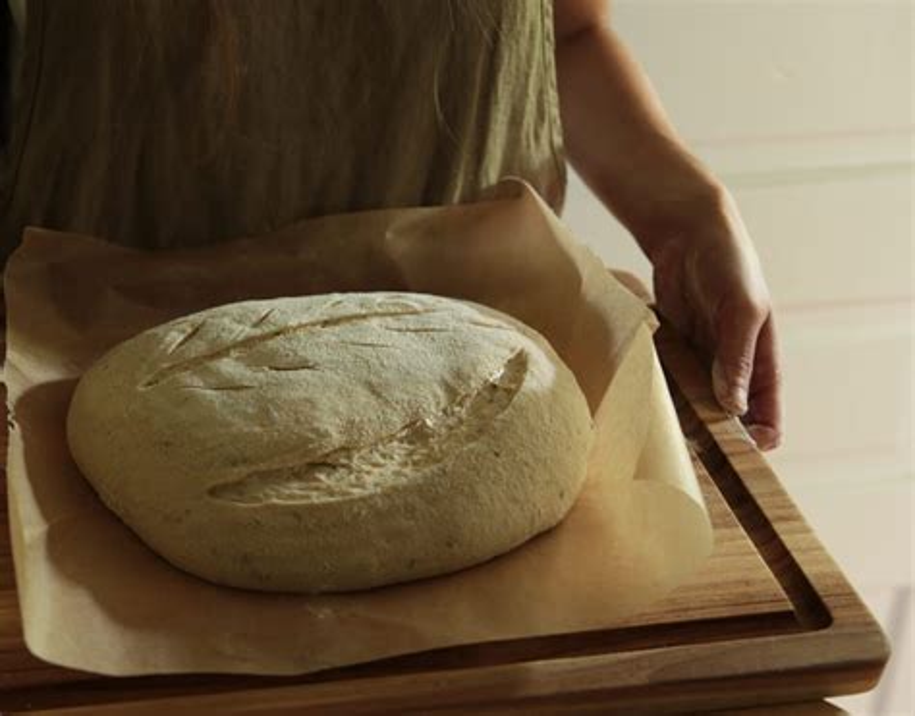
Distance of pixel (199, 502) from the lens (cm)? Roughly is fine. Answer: The camera is 107 centimeters from pixel (199, 502).
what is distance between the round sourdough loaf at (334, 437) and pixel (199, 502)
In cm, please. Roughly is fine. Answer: I'd say 7 centimeters.
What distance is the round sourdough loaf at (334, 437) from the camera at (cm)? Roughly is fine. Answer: Somewhere near 107 centimeters.
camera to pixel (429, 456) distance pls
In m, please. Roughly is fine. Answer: About 1.08 meters from the camera.
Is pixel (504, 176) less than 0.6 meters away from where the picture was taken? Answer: No.
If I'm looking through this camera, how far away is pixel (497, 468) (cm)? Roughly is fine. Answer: Pixel (497, 468) sits about 109 centimeters away.
